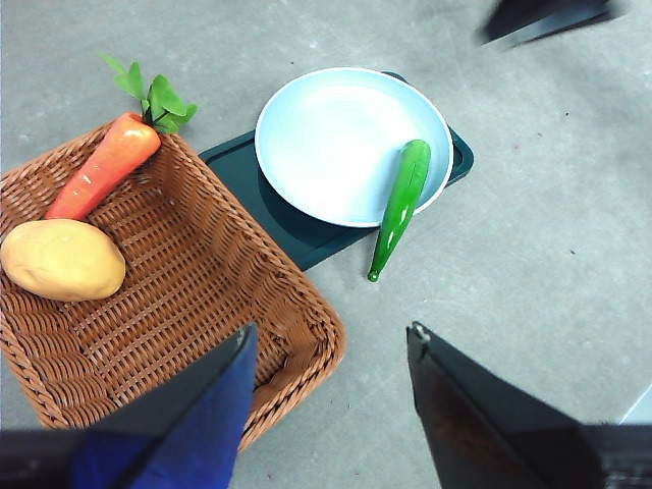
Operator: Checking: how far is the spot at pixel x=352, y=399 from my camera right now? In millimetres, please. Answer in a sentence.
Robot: It's 374 mm away.
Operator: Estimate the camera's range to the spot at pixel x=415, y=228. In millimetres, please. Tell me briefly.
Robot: Approximately 452 mm.
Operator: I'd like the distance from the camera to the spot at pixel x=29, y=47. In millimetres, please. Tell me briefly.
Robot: 518 mm from the camera.
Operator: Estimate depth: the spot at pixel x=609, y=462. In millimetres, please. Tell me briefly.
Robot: Looks like 52 mm.
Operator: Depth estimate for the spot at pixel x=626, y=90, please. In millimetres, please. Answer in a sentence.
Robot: Its depth is about 563 mm.
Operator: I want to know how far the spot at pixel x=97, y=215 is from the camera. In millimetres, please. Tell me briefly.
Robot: About 418 mm.
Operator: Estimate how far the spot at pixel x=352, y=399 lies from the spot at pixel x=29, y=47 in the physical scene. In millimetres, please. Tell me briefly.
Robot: Roughly 518 mm in a straight line.
